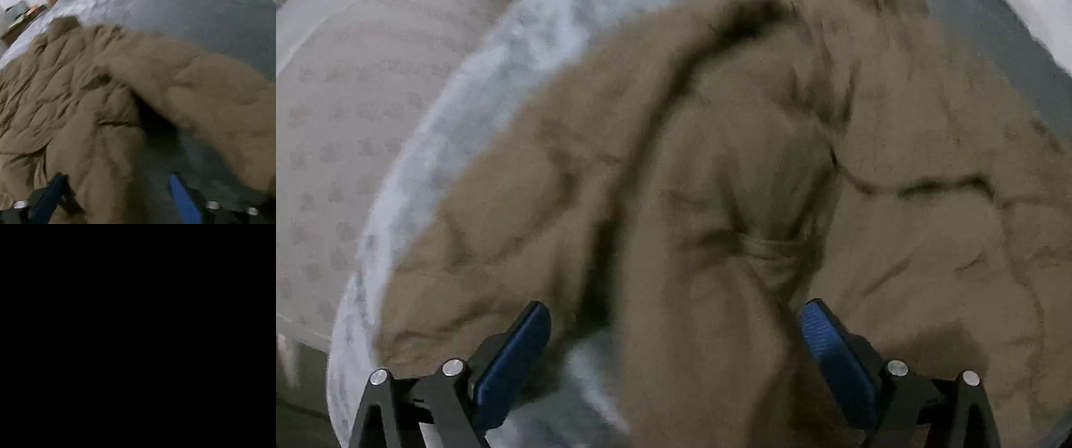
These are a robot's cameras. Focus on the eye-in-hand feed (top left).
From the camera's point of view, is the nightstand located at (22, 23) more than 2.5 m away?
No.

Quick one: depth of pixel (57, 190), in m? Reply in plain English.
Pixel (57, 190) sits 0.086 m from the camera.

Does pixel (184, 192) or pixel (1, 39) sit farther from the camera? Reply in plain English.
Between pixel (1, 39) and pixel (184, 192), the one that lies farther from the camera is pixel (1, 39).

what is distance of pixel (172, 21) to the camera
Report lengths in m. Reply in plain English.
The camera sees pixel (172, 21) at a depth of 0.341 m.

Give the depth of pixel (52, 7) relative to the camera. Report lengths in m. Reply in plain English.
The photo places pixel (52, 7) at a depth of 1.112 m.

